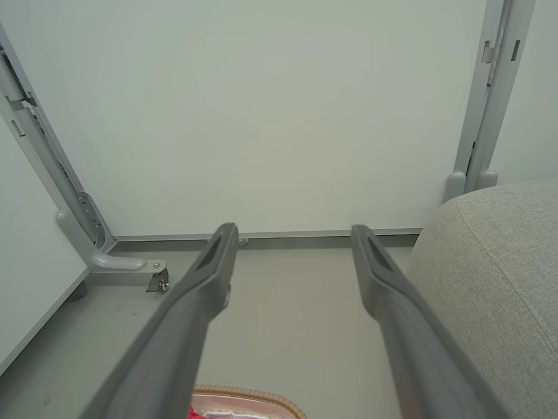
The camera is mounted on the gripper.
Operator: How far from the camera would you say the spot at pixel column 77, row 321 is (mm)? Digits only.
Robot: 728
Operator: How far from the camera would you say the spot at pixel column 129, row 172 is (mm)? Digits only.
Robot: 750
Operator: How far from the camera would you say the spot at pixel column 457, row 37 is (mm)? Digits only.
Robot: 511
Operator: How far from the camera would you say the spot at pixel column 78, row 257 is (mm)? Digits only.
Robot: 735
Operator: How far from the camera would you say the spot at pixel column 344, row 396 is (mm)? Digits only.
Robot: 504
Operator: How far from the camera would you say the spot at pixel column 207, row 389 is (mm)? Digits only.
Robot: 394
Operator: Distance of the spot at pixel column 77, row 321 relative to the spot at pixel column 344, row 396 (mm)? Digits only.
Robot: 676
Operator: What's the as-the-crow-flies distance from the spot at pixel column 207, row 389 to the spot at pixel column 129, row 172 (mm)? Digits only.
Robot: 576
